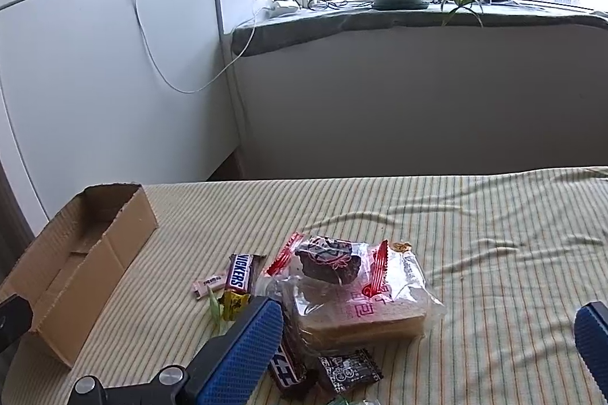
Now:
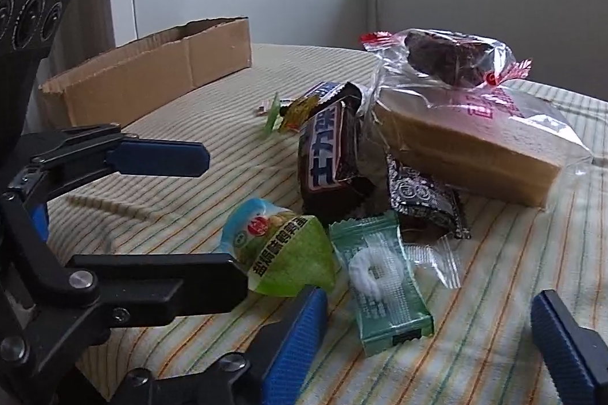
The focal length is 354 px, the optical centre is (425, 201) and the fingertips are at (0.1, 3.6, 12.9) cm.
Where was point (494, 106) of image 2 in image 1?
[371, 301]
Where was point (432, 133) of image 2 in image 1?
[339, 330]
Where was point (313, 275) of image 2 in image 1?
out of view
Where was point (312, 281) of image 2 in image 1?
out of view
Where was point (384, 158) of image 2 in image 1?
[318, 357]
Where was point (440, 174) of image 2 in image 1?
[352, 344]
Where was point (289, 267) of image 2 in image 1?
out of view
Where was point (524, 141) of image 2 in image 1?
[397, 314]
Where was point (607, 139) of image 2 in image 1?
[464, 232]
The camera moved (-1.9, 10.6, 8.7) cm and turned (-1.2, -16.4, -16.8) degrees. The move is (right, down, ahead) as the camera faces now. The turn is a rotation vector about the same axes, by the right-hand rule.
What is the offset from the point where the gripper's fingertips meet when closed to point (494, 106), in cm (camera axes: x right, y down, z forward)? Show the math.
Match in image 1: (371, 301)
Lens distortion: small
With the camera's turn undone = (371, 301) rotated by (1.2, 16.4, 16.8) degrees = (446, 287)
Parallax in y = 287 - 106 = 181 px
Pixels from centre = 287 - 201 = 86 px
Depth = (focal length · move down - pixels from centre · move ahead) / parallax = (354 · 10.6 - 86 · 8.7) / 181 = (3752.4 - 748.2) / 181 = 3004.2 / 181 = 16.6 cm
Right of the camera ≈ 3.3 cm
Down from the camera ≈ -4.6 cm
Offset = (right, down, depth) - fingertips = (3.3, -4.6, 16.6) - (0.1, 3.6, 12.9) = (3.2, -8.2, 3.7) cm
Is that point where the fingertips would close? no
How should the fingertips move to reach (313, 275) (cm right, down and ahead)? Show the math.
Match in image 1: out of view, so can't triangulate
Estimated depth ≈ 11.7 cm
Right of the camera ≈ -3.9 cm
Down from the camera ≈ 2.6 cm
Offset = (right, down, depth) - fingertips = (-3.9, 2.6, 11.7) - (0.1, 3.6, 12.9) = (-4.0, -1.0, -1.2) cm
Is that point where the fingertips would close? maybe
